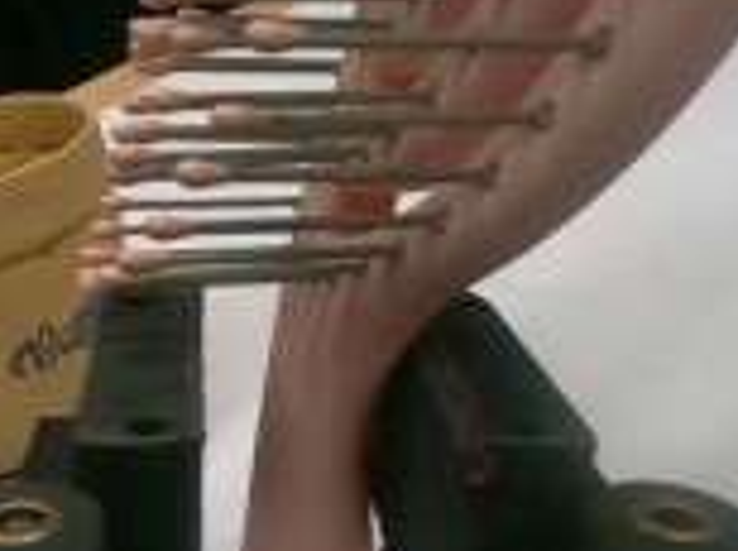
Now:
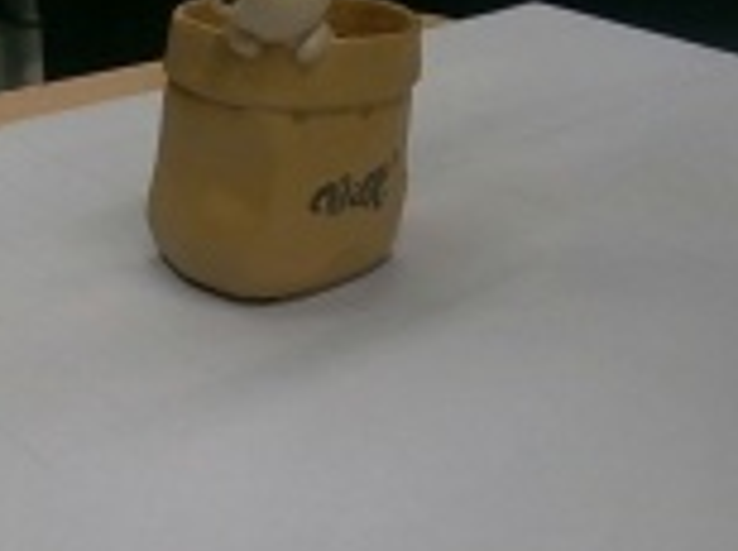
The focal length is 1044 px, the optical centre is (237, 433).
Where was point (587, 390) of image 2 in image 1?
hidden
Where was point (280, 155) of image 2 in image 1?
out of view
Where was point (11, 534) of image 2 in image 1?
out of view
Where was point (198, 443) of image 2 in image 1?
out of view
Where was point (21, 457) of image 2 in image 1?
out of view
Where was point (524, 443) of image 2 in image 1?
out of view
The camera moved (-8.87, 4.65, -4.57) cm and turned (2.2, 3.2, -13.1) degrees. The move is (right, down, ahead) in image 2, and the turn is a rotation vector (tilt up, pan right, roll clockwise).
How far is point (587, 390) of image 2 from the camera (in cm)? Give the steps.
Match in image 1: hidden, so can't triangulate
Estimated depth ~ 28.7 cm
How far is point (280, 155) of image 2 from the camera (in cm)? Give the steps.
Match in image 1: out of view, so can't triangulate
Estimated depth ~ 29.5 cm
